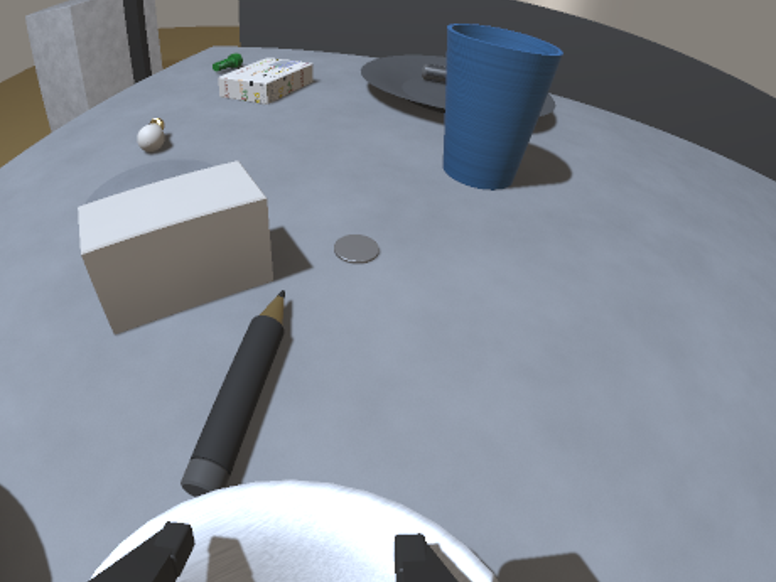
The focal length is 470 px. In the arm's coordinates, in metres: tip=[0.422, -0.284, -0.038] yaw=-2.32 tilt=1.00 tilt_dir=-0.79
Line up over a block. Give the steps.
Block: at (176, 243)
Where the gripper would land, going straight down: (296, 566)
Gap right in the picture ≈ -0.064 m
Gap up in the picture ≈ 0.120 m
Picture right, in the arm's axes = (cos(yaw), sin(yaw)) = (cos(-2.32), sin(-2.32)) = (-0.681, -0.732)
Picture up, in the arm's axes = (-sin(yaw), cos(yaw)) = (0.732, -0.681)
Move = gap right · picture right + gap up · picture up = -0.064 · (-0.681, -0.732) + 0.120 · (0.732, -0.681) = (0.131, -0.035) m
New position = tip + move = (0.422, -0.284) + (0.131, -0.035) = (0.553, -0.319) m
Length of the move = √(0.131² + (-0.035)²) = 0.136 m
Already lined up (within 0.02 m)? 0.136 ≥ 0.02, so no
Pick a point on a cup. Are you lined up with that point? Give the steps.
Cup: at (493, 102)
Where the gripper would land, going straight down: (296, 566)
Gap right in the picture ≈ 0.096 m
Gap up in the picture ≈ 0.246 m
Picture right, in the arm's axes = (cos(yaw), sin(yaw)) = (cos(-2.32), sin(-2.32)) = (-0.681, -0.732)
Picture up, in the arm's axes = (-sin(yaw), cos(yaw)) = (0.732, -0.681)
Move = gap right · picture right + gap up · picture up = 0.096 · (-0.681, -0.732) + 0.246 · (0.732, -0.681) = (0.115, -0.238) m
New position = tip + move = (0.422, -0.284) + (0.115, -0.238) = (0.537, -0.522) m
Length of the move = √(0.115² + (-0.238)²) = 0.264 m
Lined up (within 0.02 m)? 0.264 ≥ 0.02, so no
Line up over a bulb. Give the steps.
Bulb: at (152, 135)
Where the gripper would land, going straight down: (296, 566)
Gap right in the picture ≈ -0.147 m
Gap up in the picture ≈ 0.291 m
Picture right, in the arm's axes = (cos(yaw), sin(yaw)) = (cos(-2.32), sin(-2.32)) = (-0.681, -0.732)
Picture up, in the arm's axes = (-sin(yaw), cos(yaw)) = (0.732, -0.681)
Move = gap right · picture right + gap up · picture up = -0.147 · (-0.681, -0.732) + 0.291 · (0.732, -0.681) = (0.313, -0.091) m
New position = tip + move = (0.422, -0.284) + (0.313, -0.091) = (0.735, -0.375) m
Length of the move = √(0.313² + (-0.091)²) = 0.326 m
Already lined up (within 0.02 m)? 0.326 ≥ 0.02, so no
